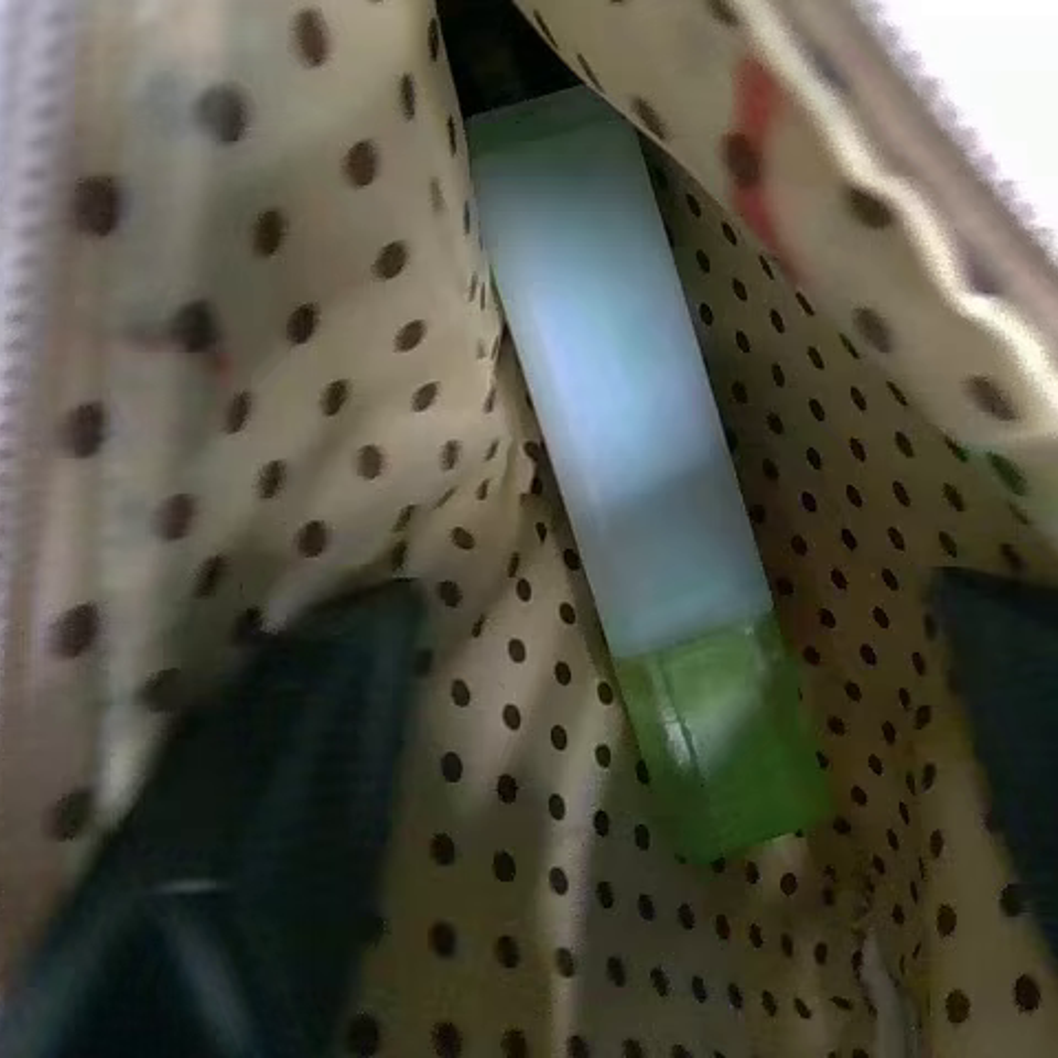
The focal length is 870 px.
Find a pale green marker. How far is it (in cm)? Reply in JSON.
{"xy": [609, 463], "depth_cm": 13.0}
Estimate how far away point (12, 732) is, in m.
0.061
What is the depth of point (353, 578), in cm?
9.2
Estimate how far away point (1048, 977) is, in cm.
8.5
